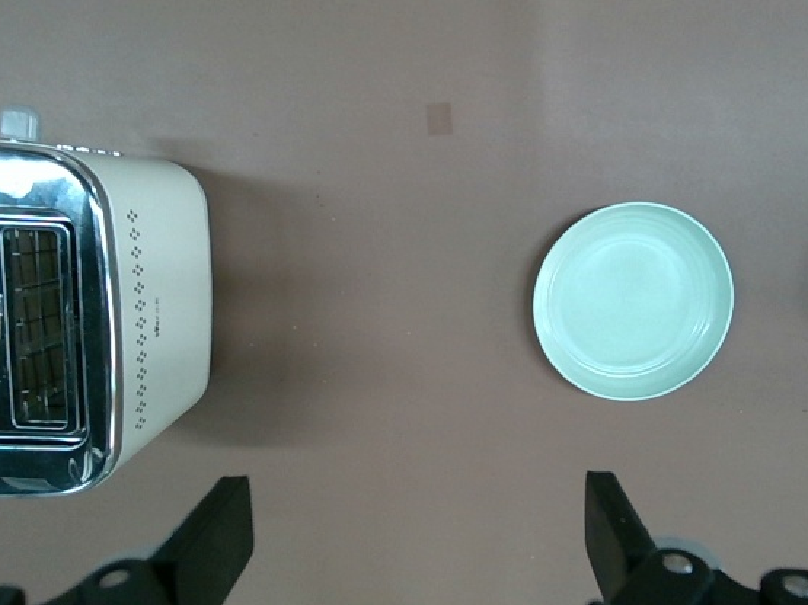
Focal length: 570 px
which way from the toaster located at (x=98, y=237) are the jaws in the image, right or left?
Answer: right
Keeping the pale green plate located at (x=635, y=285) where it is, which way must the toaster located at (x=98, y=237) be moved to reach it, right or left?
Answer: right
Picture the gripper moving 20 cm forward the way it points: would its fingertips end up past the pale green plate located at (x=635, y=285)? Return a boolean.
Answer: false
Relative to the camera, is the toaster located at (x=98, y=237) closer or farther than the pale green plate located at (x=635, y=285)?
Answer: closer
